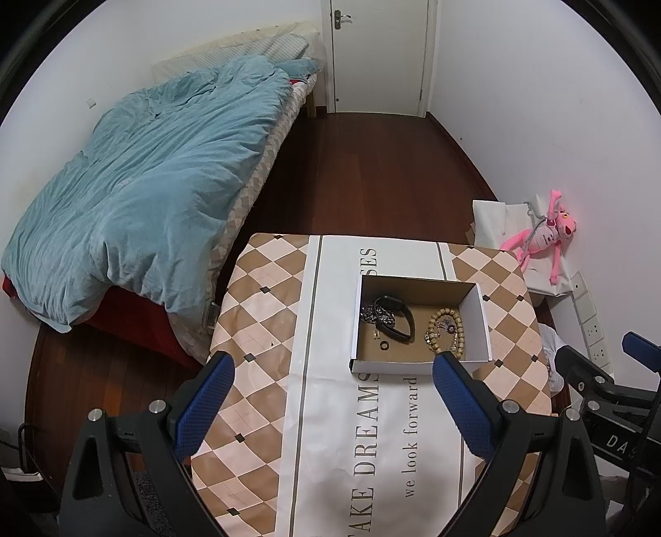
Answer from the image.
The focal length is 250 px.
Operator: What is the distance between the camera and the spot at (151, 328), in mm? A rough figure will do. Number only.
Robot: 460
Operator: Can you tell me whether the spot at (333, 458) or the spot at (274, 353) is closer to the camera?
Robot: spot at (333, 458)
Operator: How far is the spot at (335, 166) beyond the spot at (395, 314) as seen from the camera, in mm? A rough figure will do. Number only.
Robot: 1037
